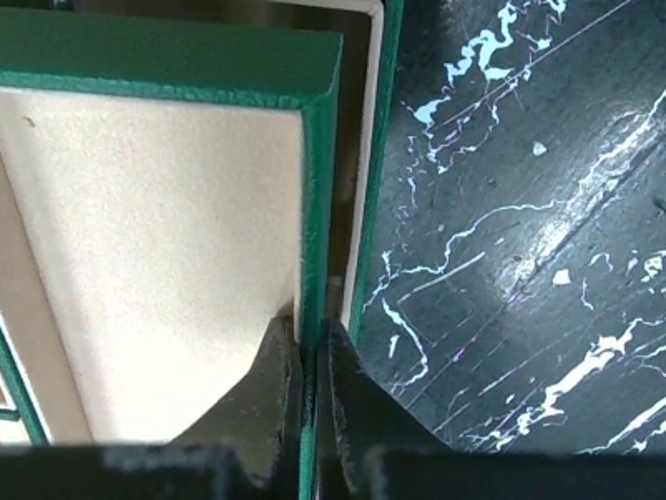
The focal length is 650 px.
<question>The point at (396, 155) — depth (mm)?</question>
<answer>207mm</answer>
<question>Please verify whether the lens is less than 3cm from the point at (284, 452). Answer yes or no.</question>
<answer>no</answer>
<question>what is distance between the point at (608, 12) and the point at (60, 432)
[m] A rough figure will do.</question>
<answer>0.18m</answer>
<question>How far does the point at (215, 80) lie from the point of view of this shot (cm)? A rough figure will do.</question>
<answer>9cm</answer>
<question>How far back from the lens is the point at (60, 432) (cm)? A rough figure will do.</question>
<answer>16cm</answer>
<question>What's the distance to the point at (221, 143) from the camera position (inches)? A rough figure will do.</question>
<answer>5in</answer>
